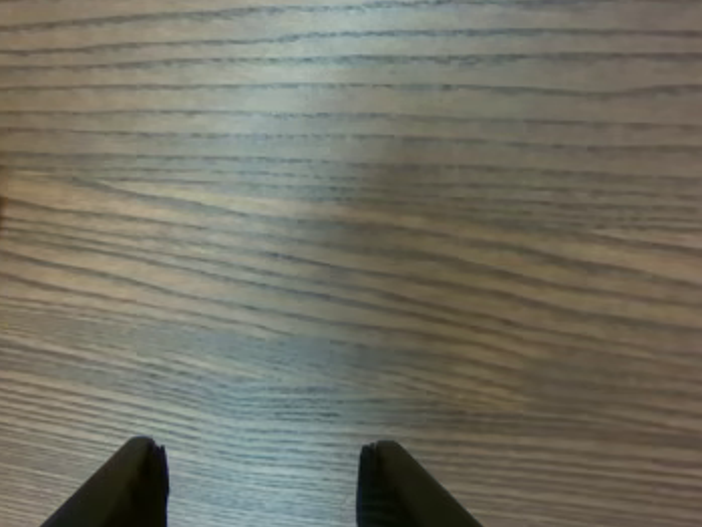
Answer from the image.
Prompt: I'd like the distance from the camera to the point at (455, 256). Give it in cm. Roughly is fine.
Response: About 24cm

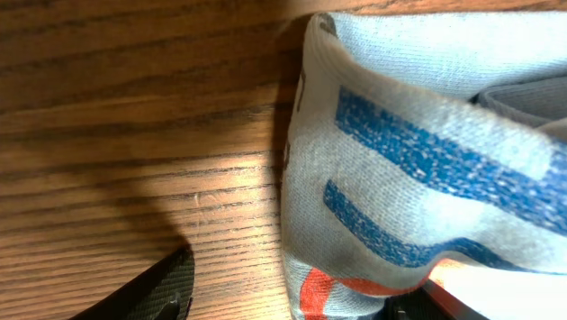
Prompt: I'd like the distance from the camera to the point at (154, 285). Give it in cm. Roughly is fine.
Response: About 7cm

